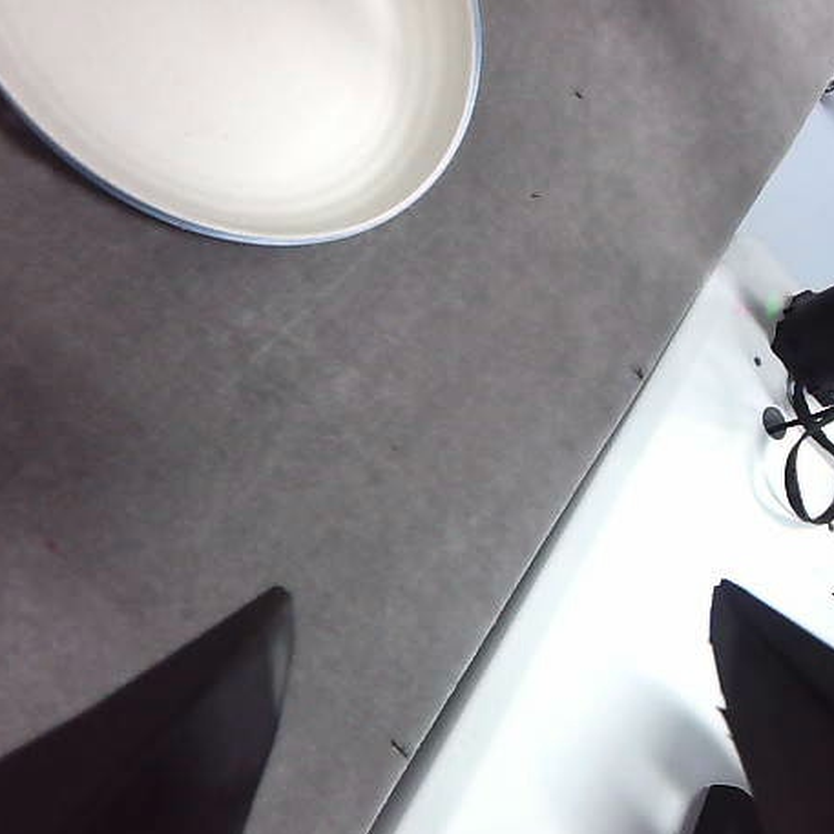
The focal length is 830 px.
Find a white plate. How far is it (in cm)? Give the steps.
Position in the image: (285, 106)
Edges: (19, 106), (471, 106)
Apparent span = 471 - 19 = 452 px
Physical span ≈ 18.4 cm
Depth = focal length × physical span / apparent span = 830 × 18.4 / 452 = 33.8 cm
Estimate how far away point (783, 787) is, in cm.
9.7
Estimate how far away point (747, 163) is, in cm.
53.9
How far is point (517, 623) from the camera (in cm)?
35.6
